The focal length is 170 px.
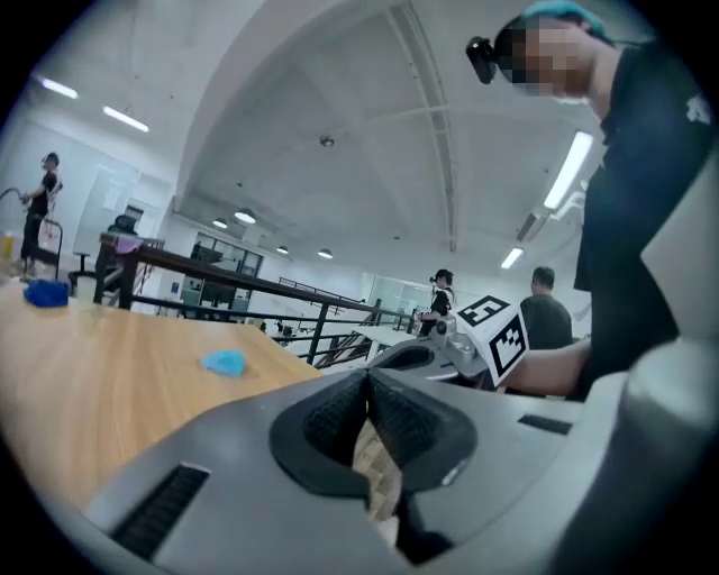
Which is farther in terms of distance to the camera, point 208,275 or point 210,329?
point 208,275

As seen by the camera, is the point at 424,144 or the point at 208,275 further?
the point at 424,144

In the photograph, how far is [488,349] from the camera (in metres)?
0.144

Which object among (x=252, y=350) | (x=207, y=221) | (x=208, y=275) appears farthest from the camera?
(x=207, y=221)

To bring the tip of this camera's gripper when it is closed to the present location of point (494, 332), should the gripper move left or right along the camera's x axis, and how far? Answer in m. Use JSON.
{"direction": "right", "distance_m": 0.130}

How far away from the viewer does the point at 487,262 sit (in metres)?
4.651

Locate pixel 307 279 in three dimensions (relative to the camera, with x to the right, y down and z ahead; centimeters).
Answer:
(-216.4, -15.4, 657.3)

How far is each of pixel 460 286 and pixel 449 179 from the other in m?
3.574

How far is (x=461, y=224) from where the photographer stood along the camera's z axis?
3762 millimetres

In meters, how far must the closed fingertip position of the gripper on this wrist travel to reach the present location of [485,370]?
0.131

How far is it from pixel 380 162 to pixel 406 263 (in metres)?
3.608

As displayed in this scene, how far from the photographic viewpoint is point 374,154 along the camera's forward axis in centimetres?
248.3

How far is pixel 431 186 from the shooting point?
9.513ft

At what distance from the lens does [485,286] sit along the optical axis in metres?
4.630

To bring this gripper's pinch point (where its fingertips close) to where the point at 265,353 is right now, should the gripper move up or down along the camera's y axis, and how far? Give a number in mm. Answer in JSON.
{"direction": "down", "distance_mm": 235}

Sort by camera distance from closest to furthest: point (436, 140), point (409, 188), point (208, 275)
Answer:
point (208, 275)
point (436, 140)
point (409, 188)

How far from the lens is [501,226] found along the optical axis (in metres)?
3.203

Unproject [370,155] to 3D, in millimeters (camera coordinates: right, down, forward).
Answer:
(146, -2203, 2531)

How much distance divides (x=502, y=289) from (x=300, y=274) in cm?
719.7

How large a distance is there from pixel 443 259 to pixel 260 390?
583.0cm

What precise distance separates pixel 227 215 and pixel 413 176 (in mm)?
6805

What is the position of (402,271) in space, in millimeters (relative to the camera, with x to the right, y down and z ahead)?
(1409, -403, 5726)

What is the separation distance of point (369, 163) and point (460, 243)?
3.600 metres

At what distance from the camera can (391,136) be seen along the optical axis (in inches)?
80.70

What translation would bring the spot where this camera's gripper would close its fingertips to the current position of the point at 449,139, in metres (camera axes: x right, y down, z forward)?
(1.181, -1.989, 1.623)

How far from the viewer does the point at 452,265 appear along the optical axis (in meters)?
5.152

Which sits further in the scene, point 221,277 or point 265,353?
point 221,277
